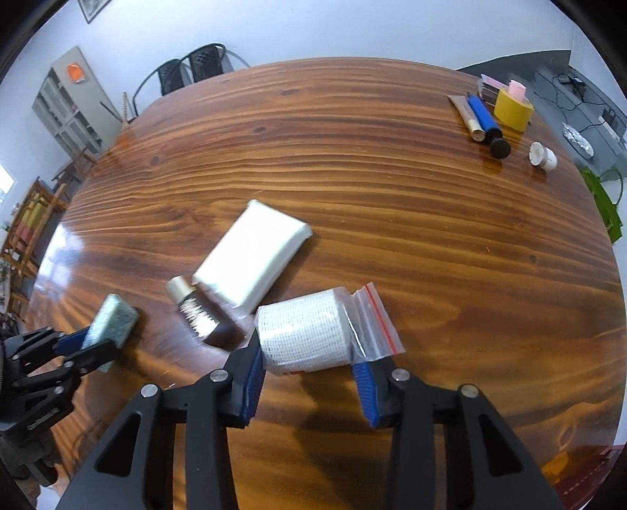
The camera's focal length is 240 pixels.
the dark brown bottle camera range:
0.137 m.
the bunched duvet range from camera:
No bunched duvet in view.
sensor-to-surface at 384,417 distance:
0.064 m.
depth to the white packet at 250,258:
0.153 m.
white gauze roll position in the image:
303,332
